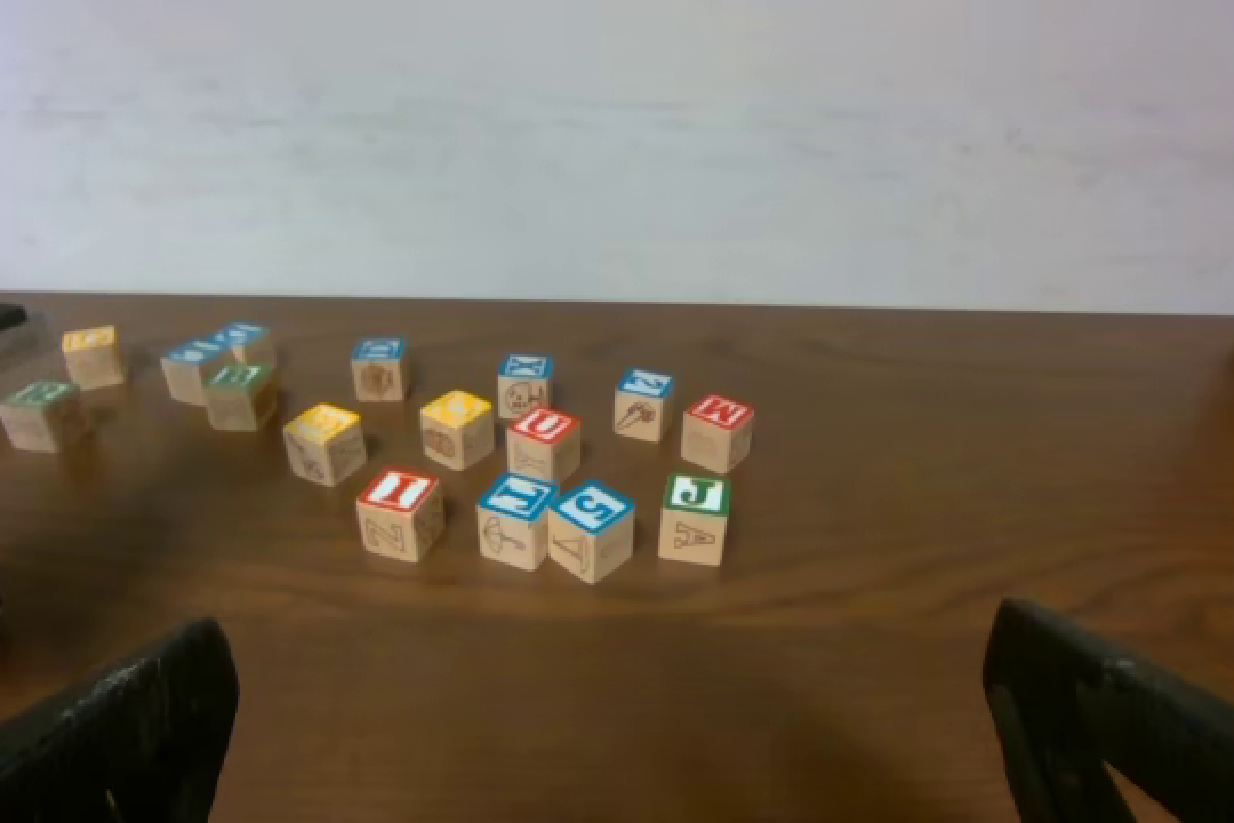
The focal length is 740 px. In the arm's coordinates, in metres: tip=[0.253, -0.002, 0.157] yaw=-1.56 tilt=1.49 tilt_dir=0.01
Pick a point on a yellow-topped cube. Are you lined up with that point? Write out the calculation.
Yellow-topped cube: pixel (455, 419)
Spot straight below the gripper: below the image
Offset right in the image ≈ -0.075 m
Offset up in the image ≈ 0.281 m
Image right, in the arm's axes = (cos(yaw), sin(yaw)) = (cos(-1.56), sin(-1.56)) = (0.011, -1.000)
Image up, in the arm's axes = (-sin(yaw), cos(yaw)) = (1.000, 0.011)
Move = offset right · image right + offset up · image up = -0.075 · (0.011, -1.000) + 0.281 · (1.000, 0.011) = (0.280, 0.078) m
New position = tip + move = (0.253, -0.002) + (0.280, 0.078) = (0.533, 0.076) m
Length of the move = √(0.280² + 0.078²) = 0.291 m
Lined up (within 0.02 m)? 0.291 ≥ 0.02, so no
